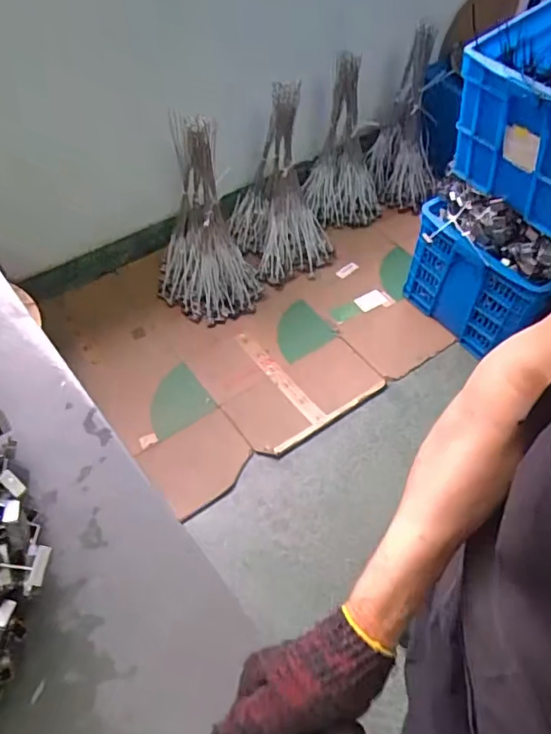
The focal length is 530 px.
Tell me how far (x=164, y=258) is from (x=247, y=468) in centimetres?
87.0

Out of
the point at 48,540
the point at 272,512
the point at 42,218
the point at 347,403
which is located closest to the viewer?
the point at 48,540

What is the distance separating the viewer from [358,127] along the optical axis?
1872 mm

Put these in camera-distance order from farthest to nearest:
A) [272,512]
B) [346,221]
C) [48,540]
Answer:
[346,221]
[272,512]
[48,540]

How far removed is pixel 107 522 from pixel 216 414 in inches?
38.12

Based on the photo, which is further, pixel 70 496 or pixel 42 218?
pixel 42 218

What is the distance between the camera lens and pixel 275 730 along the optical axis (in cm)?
35.7

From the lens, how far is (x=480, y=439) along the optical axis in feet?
1.288

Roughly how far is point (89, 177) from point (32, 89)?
1.050 feet

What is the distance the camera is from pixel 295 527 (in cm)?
135.4

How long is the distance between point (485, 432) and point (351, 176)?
69.79 inches

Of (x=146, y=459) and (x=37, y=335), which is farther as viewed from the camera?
(x=146, y=459)

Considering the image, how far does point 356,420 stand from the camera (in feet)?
4.992

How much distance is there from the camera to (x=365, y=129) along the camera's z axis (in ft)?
6.187

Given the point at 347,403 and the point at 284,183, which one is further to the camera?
the point at 284,183

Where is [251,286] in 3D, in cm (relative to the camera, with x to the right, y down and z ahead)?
(-8.1, -27.3, 181.9)

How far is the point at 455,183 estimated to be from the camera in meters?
1.462

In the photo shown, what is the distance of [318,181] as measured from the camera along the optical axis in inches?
77.50

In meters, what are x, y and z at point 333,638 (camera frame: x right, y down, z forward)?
(0.041, 0.193, 0.379)

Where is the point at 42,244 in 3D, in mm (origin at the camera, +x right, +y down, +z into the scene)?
(-810, -425, 1861)

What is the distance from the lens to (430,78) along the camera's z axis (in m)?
1.813

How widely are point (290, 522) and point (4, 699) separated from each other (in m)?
0.946

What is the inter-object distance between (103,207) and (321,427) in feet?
3.425
